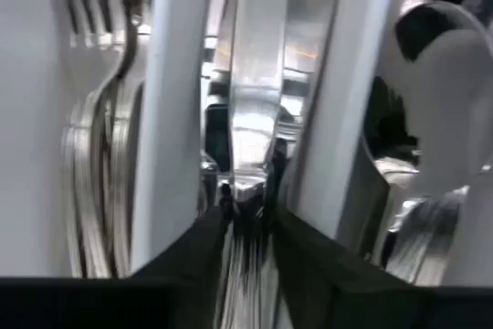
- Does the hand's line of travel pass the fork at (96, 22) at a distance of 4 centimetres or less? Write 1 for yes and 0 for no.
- 0
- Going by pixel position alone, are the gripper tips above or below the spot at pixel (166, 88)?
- Below.
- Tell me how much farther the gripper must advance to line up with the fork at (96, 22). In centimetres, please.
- About 2.4 centimetres.
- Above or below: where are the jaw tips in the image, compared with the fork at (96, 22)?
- Below.
